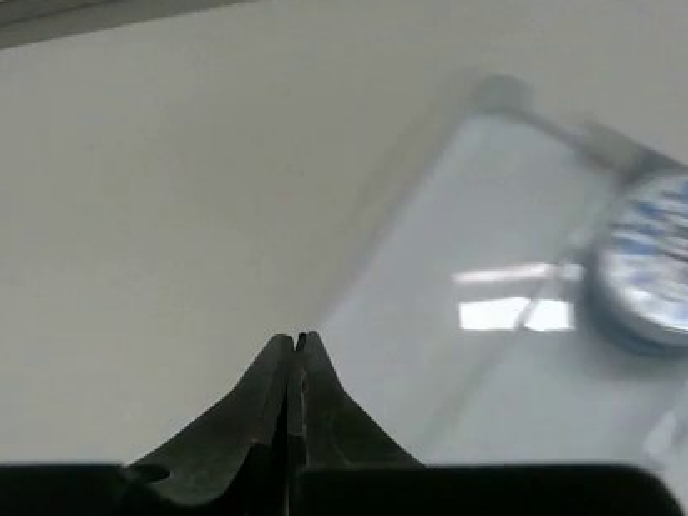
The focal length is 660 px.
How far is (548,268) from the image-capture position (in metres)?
0.325

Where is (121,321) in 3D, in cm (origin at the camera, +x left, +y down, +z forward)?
(13.0, 3.7, 37.8)

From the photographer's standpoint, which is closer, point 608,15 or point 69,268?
point 608,15

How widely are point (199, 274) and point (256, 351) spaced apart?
0.188 ft

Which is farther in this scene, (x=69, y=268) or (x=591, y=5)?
(x=69, y=268)

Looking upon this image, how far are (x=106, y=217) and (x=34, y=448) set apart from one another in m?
0.141

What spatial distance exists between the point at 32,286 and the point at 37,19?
0.651ft

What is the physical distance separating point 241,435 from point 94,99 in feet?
1.284

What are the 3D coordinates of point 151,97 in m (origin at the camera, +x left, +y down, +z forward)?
(0.122, -0.102, 0.414)

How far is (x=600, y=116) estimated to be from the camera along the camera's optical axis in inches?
13.31

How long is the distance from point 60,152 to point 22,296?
0.096 m

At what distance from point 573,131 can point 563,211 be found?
4.3cm

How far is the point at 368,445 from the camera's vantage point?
8.4 cm

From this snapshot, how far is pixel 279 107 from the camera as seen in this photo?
1.274ft

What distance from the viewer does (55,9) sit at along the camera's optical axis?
0.458 m

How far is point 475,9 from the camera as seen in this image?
0.373 meters

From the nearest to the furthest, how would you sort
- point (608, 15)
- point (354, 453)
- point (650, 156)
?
point (354, 453) → point (650, 156) → point (608, 15)

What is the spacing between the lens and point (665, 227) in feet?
0.826

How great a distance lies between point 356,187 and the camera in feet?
1.190

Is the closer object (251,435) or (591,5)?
(251,435)

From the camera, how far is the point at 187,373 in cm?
36.0

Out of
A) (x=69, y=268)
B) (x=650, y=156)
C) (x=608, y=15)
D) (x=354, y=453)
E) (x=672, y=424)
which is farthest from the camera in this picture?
(x=69, y=268)

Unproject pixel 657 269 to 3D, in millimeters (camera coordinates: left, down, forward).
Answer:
(-116, 4, 249)
